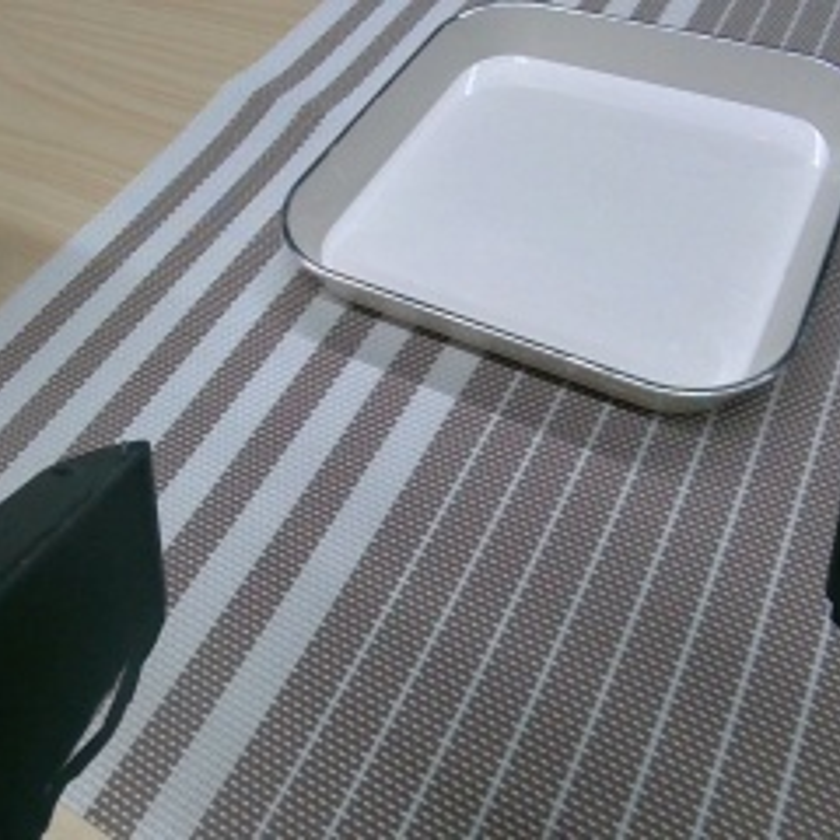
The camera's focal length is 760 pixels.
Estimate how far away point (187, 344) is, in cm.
22.7
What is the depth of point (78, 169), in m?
0.281
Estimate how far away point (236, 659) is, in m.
0.173
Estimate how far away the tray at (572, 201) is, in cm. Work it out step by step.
Physical span ≈ 15.1 cm
Edge pixels: (369, 106), (821, 265)
Apparent span = sqrt((821 - 369)^2 + (265 - 106)^2) = 479 px
Depth = focal length * physical span / apparent span = 760 * 15.1 / 479 = 24.0 cm
